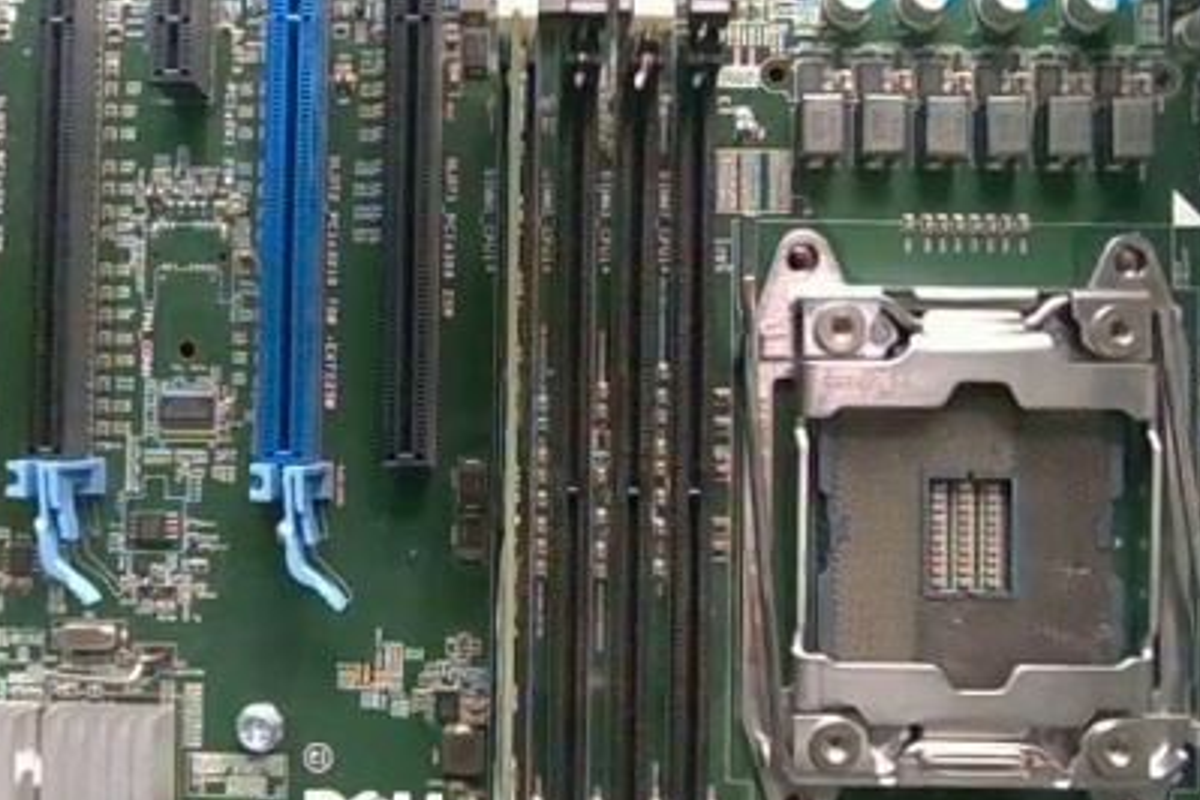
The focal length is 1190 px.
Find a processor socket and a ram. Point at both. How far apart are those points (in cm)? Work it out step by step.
Processor socket: pixel (969, 530), depth ≈ 20.1 cm
Ram: pixel (521, 440), depth ≈ 20.5 cm
Gap across the image ≈ 7.8 cm
Depth gap = 20.5 - 20.1 = 0.4 cm
Distance = √(gap across the image² + depth gap²) = √(7.8² + 0.4²) = 7.8 cm
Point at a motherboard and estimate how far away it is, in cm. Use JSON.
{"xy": [206, 329], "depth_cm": 21.0}
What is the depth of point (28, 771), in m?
0.20
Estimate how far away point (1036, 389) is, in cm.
19.5
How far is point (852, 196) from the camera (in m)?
0.20
